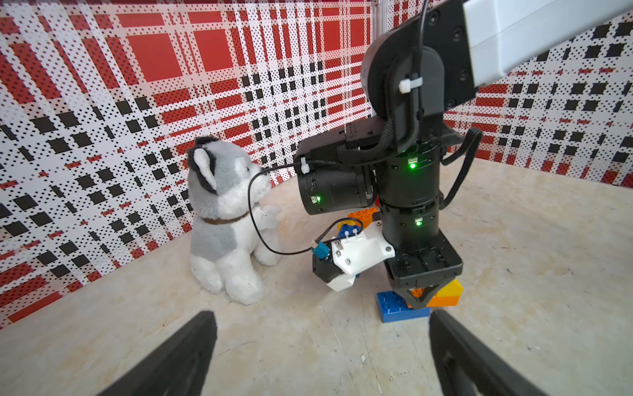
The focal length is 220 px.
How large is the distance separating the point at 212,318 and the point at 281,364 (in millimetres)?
234

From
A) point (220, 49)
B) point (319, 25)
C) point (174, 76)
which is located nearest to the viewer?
point (174, 76)

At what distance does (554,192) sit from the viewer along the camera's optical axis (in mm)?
481

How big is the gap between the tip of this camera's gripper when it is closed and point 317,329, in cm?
24.6

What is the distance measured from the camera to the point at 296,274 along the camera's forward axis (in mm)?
390

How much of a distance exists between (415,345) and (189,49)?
62.6 centimetres

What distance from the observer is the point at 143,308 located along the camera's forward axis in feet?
1.215

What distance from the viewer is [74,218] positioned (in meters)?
0.419

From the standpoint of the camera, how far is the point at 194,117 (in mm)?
505

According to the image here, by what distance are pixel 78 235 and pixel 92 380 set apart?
0.888 ft

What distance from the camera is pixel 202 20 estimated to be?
0.456 m

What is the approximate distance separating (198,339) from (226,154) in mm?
255

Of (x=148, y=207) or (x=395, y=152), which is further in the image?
(x=148, y=207)

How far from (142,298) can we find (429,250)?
0.467m

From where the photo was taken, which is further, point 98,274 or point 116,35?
point 98,274

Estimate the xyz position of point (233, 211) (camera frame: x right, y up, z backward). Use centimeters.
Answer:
(-12.2, -2.1, -31.4)

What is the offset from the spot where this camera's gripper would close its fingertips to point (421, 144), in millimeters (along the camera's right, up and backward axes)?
(81, 88, -83)

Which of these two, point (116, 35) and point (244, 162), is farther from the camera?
point (116, 35)

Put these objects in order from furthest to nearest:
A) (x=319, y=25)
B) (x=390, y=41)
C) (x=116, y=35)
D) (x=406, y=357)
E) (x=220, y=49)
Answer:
(x=319, y=25) → (x=220, y=49) → (x=116, y=35) → (x=406, y=357) → (x=390, y=41)

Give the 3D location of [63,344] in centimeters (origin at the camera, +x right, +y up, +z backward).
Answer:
(-38.9, -21.1, -33.7)

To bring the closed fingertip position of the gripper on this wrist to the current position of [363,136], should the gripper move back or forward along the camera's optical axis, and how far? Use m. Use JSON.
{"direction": "forward", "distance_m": 0.087}

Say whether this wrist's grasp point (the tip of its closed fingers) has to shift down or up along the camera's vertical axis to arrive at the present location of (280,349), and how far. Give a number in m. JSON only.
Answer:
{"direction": "down", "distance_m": 0.140}

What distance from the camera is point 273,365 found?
279 millimetres

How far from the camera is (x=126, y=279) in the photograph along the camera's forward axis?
0.430 m

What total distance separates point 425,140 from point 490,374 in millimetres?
141

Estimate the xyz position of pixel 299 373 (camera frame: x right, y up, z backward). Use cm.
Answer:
(-2.4, -20.2, -26.9)

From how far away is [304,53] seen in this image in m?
0.639
